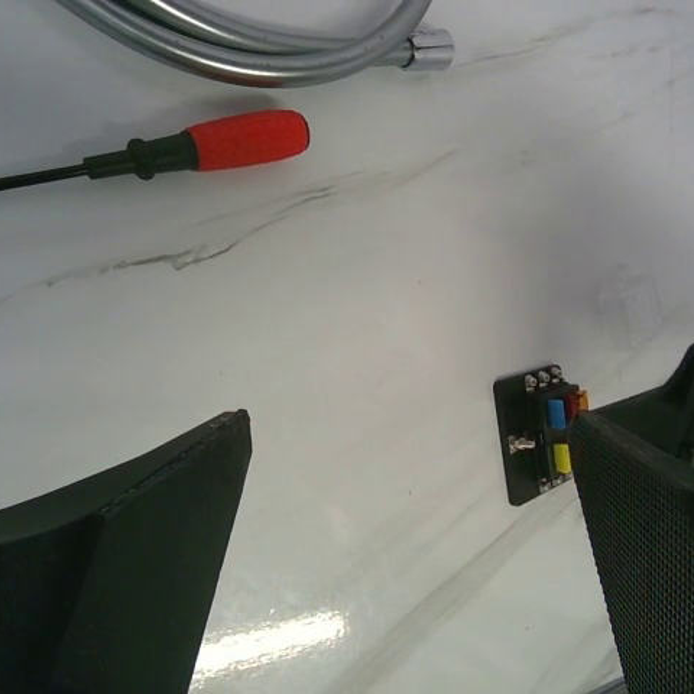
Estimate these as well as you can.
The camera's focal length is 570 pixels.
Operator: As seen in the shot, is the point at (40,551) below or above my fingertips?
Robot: below
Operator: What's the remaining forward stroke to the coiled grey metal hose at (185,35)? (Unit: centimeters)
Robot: 17.2
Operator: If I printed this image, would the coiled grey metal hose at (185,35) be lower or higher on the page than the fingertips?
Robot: higher
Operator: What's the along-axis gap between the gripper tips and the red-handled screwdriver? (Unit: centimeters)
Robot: 15.2
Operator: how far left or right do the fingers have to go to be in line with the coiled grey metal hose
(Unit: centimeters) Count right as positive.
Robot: -8.8
